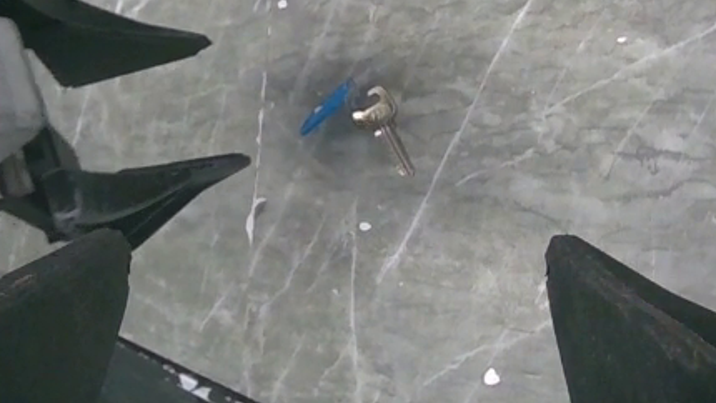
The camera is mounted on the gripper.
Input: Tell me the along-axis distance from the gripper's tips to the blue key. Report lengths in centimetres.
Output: 20.5 cm.
